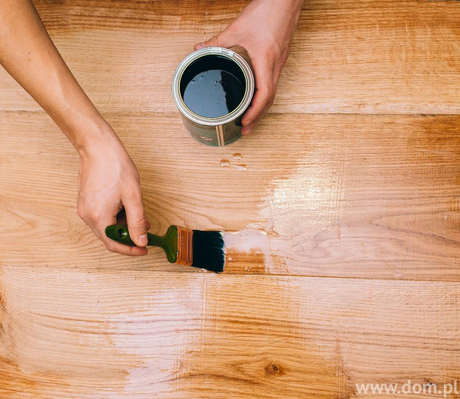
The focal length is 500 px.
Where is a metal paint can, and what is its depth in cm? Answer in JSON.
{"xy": [220, 123], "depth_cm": 60.8}
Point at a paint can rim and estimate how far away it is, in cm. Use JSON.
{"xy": [228, 115], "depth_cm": 60.5}
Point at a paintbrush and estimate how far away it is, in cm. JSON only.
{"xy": [181, 245], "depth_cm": 63.8}
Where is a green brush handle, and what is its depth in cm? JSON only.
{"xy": [151, 238], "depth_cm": 61.7}
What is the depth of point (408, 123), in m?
0.706
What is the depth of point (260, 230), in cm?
69.5
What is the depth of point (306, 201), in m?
0.699
